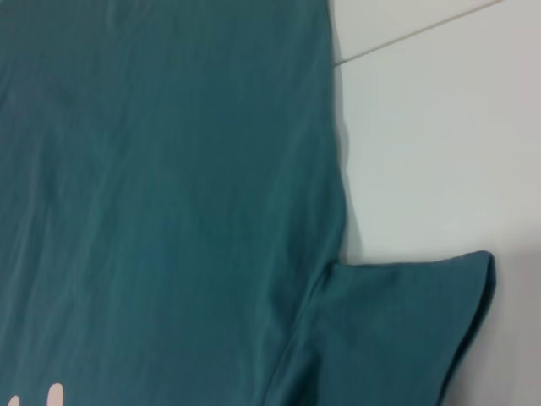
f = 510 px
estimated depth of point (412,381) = 218 millimetres
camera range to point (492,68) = 270 millimetres
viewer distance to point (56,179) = 412 millimetres
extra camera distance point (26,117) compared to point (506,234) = 250 millimetres
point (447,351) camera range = 217 millimetres
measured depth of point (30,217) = 405 millimetres
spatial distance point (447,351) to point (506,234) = 58 millimetres
